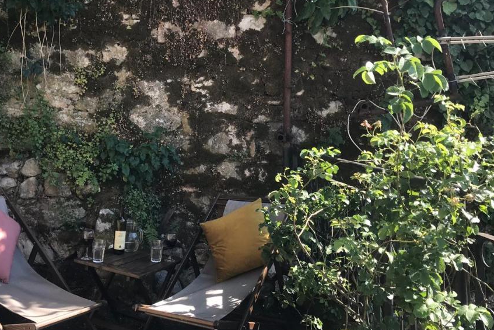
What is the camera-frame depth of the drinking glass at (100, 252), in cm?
333.6
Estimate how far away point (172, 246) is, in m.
3.682
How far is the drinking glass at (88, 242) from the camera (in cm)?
361.7
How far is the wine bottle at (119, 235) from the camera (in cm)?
354.3
